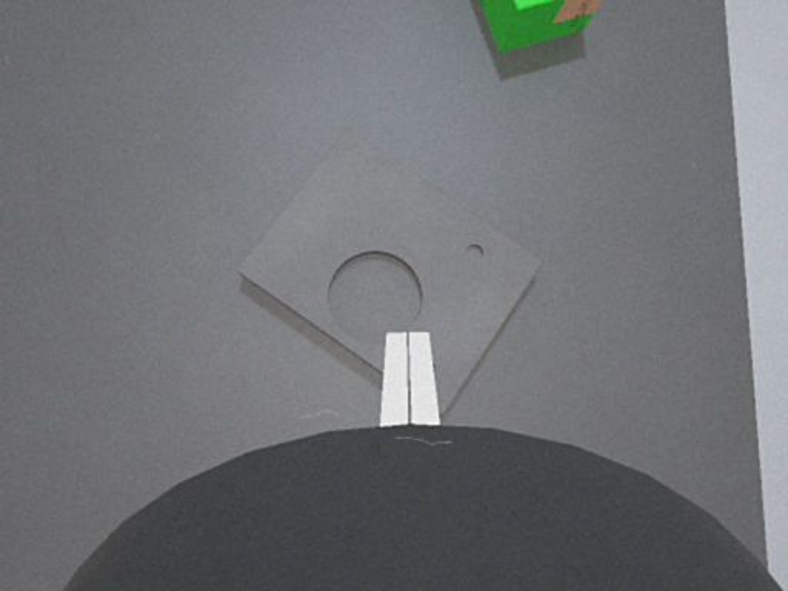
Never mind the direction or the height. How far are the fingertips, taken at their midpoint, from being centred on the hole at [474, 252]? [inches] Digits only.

2.9

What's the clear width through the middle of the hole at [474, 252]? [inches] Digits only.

0.4

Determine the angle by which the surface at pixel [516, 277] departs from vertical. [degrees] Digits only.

90

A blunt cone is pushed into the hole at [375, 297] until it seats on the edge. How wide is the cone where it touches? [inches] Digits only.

1.9

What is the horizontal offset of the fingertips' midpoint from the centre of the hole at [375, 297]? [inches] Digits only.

1.4

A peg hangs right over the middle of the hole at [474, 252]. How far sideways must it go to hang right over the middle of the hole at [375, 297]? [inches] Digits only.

2.2

